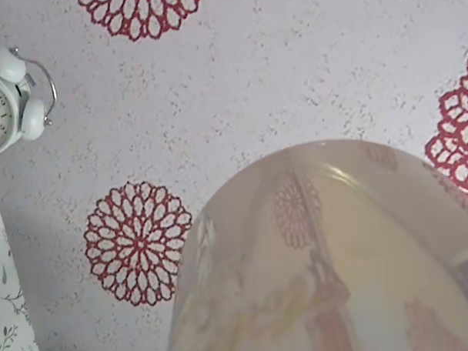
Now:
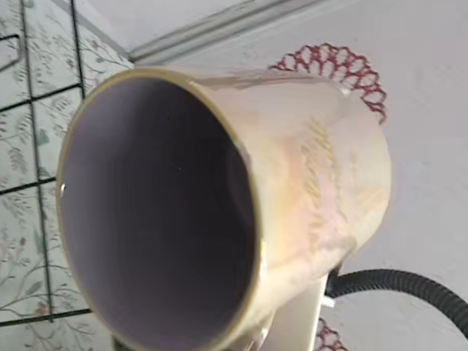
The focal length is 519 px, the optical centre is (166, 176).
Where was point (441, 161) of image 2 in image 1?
[273, 7]
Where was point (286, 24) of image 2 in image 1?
out of view
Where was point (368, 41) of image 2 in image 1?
out of view
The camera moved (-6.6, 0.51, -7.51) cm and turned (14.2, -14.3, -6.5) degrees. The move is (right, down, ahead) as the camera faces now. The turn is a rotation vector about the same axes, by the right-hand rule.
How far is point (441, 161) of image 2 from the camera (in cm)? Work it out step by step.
In image 1: (273, 7)
Lens distortion: small, but non-square pixels can throw off triangulation
Depth ≈ 72.5 cm
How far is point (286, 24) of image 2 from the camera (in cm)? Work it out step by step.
In image 1: out of view, so can't triangulate
Depth ≈ 85.8 cm
